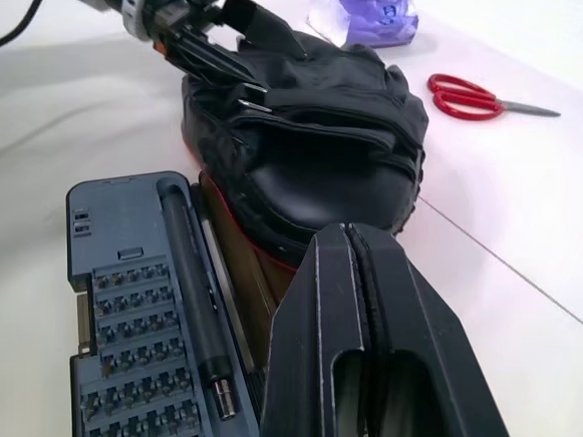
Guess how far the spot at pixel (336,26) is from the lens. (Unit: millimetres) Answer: roughly 501 millimeters
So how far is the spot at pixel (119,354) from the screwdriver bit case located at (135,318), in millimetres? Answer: roughly 21 millimeters
